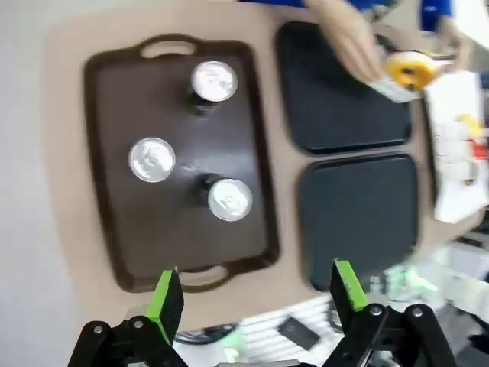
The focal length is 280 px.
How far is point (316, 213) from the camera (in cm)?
51.4
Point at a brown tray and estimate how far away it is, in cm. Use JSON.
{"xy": [160, 225], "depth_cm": 43.8}
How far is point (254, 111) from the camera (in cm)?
46.2
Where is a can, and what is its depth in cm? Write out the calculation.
Location: (151, 156)
Edge pixels: (148, 181), (155, 138)
Apparent size = sqrt((155 - 148)^2 + (181 - 138)^2) = 44 px
Physical size: about 5.1 cm
Depth = focal length * physical size / apparent size = 280 * 5.1 / 44 = 32.5 cm
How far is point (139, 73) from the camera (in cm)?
40.4
